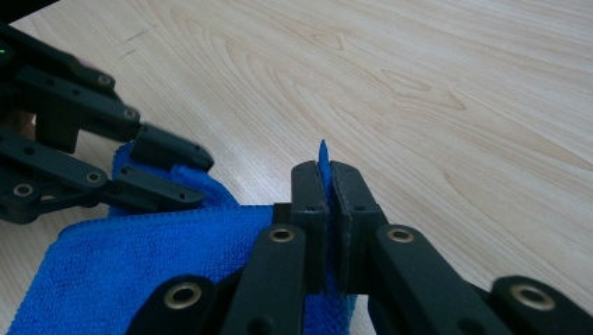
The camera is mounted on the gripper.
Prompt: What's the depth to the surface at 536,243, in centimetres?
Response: ~14 centimetres

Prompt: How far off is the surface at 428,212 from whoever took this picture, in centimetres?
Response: ~15 centimetres

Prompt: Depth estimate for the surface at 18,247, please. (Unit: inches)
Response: ~7 inches

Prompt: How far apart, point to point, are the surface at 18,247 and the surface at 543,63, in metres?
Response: ~0.34 metres

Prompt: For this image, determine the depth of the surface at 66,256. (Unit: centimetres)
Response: ~10 centimetres

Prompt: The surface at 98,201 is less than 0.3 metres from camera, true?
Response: yes

